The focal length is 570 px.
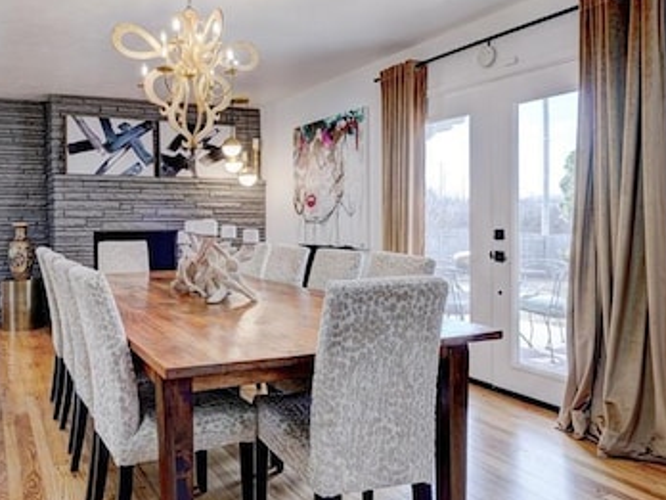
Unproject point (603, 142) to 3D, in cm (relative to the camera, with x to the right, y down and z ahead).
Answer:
(133, -55, 319)

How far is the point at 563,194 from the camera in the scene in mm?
3610

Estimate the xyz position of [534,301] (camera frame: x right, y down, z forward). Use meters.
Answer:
(1.18, 0.30, 3.82)

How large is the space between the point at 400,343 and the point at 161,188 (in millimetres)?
4836

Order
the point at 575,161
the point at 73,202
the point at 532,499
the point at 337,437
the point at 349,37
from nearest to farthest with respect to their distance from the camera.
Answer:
the point at 337,437 → the point at 532,499 → the point at 575,161 → the point at 349,37 → the point at 73,202

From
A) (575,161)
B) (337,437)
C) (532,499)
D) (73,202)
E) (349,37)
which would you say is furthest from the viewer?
(73,202)

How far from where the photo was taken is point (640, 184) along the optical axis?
121 inches

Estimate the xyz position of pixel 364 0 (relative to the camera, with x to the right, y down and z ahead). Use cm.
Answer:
(17, -149, 344)

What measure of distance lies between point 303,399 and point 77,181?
14.4 ft

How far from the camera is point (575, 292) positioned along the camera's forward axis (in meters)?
3.38

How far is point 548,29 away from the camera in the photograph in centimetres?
357

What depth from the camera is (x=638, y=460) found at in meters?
3.06

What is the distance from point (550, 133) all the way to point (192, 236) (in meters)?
2.21

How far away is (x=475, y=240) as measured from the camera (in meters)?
4.14

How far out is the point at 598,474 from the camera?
9.45 ft

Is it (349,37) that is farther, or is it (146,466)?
(349,37)

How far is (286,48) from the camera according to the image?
14.2 ft

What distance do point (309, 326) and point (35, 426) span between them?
189 cm

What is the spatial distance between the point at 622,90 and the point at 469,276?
1.54m

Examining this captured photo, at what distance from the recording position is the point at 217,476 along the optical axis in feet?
8.55

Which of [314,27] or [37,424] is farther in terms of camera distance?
[314,27]

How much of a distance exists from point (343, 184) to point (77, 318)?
3456 millimetres

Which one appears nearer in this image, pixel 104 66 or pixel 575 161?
pixel 575 161
